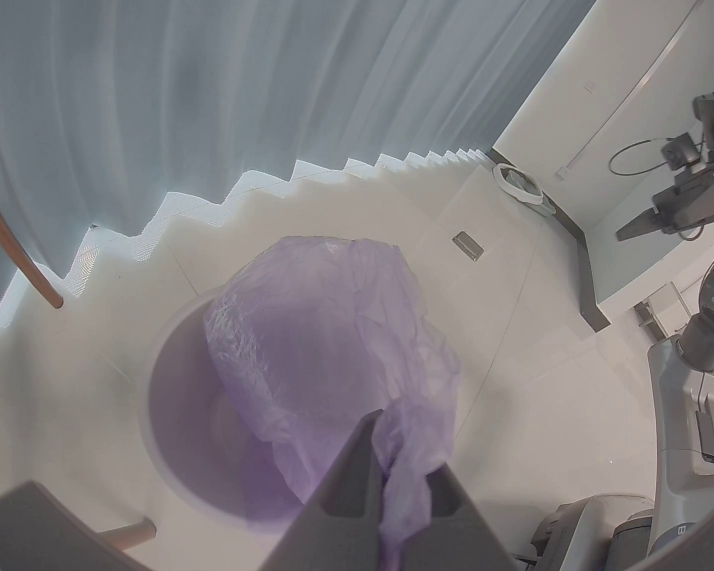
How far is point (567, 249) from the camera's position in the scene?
136.5cm

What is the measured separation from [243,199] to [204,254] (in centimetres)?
20.7

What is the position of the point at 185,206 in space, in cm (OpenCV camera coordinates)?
(-42.8, -19.1, 57.3)

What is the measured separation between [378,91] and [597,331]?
4.647 ft

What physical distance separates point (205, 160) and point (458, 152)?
1548mm

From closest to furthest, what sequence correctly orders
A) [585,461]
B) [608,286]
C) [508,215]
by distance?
1. [585,461]
2. [608,286]
3. [508,215]

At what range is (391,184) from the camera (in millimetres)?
987

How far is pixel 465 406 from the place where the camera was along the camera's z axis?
551 mm

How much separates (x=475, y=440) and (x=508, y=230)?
3.312 feet

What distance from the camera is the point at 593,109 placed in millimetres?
1116

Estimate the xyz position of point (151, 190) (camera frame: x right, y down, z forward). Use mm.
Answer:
(-434, -194, 451)

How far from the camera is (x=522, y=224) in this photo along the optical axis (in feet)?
4.11

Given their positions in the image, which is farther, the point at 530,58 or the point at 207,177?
the point at 530,58

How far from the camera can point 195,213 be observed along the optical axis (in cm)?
57.7

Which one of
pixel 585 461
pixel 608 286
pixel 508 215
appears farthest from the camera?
pixel 508 215

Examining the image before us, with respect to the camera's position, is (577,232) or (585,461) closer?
(585,461)

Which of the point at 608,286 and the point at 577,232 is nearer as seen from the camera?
the point at 608,286

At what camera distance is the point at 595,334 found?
3.060ft

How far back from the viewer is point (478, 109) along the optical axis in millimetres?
1094

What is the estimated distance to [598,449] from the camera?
22.28 inches

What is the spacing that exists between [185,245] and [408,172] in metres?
0.93

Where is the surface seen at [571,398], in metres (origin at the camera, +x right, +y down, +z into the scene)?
(0.712, 0.391, 0.661)

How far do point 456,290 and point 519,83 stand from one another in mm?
1431
